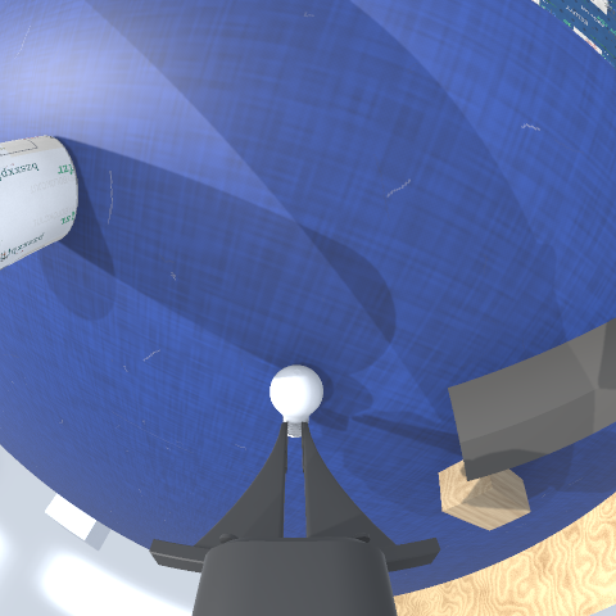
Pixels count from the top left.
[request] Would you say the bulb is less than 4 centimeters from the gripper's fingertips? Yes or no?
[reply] yes
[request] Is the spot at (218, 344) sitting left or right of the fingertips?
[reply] left
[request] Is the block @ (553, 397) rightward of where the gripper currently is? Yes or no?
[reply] yes
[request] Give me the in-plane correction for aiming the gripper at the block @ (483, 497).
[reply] right 12.1 centimeters and down 5.8 centimeters
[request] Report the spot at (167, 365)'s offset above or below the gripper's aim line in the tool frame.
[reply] up 1.1 centimeters
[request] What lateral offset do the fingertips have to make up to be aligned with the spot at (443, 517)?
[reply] right 14.5 centimeters
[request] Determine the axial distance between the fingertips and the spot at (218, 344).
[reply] 2.7 centimeters
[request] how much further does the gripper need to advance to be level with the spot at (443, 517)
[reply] 3.2 centimeters
